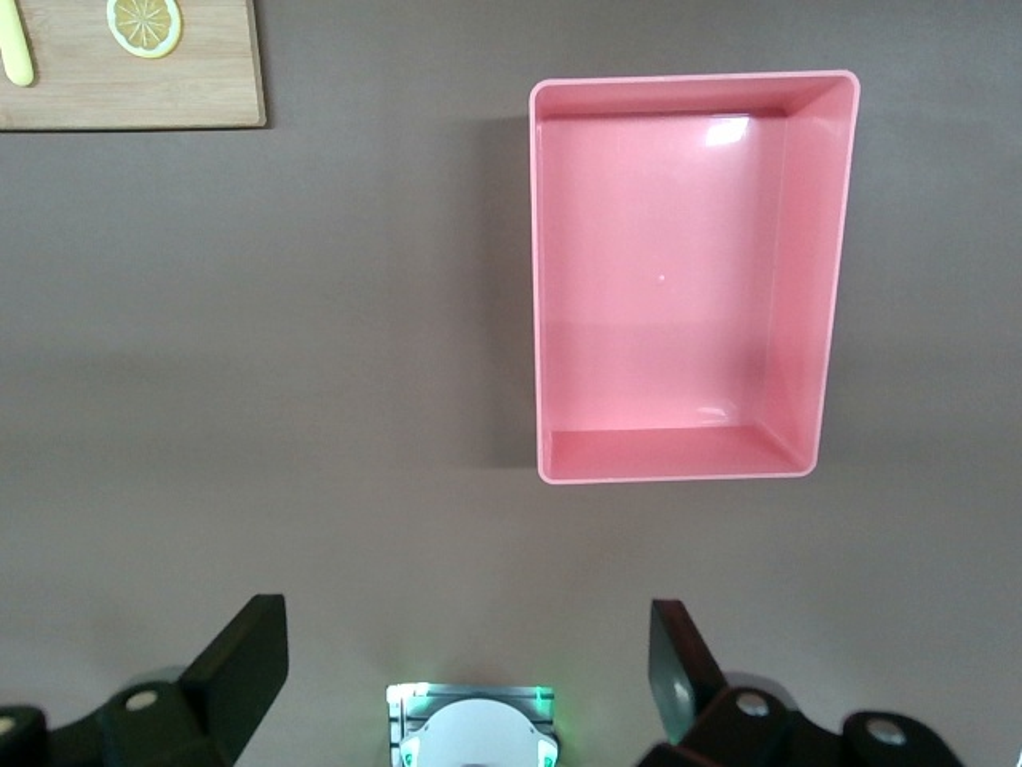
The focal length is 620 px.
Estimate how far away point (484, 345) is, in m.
0.604
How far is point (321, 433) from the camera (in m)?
0.630
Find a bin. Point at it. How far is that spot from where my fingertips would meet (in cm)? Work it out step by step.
Where the fingertips would meet: at (474, 611), depth ≈ 16.4 cm
Bin: at (671, 274), depth ≈ 58.3 cm
Forward = object depth − fingertip depth = 58.3 − 16.4 = 41.9 cm
Right of the fingertips ≈ 15.8 cm
Down from the fingertips ≈ -16.5 cm
Distance = √(forward² + right² + down²) = √(41.9² + 15.8² + (-16.5)²) = 47.7 cm
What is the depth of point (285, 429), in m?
0.629
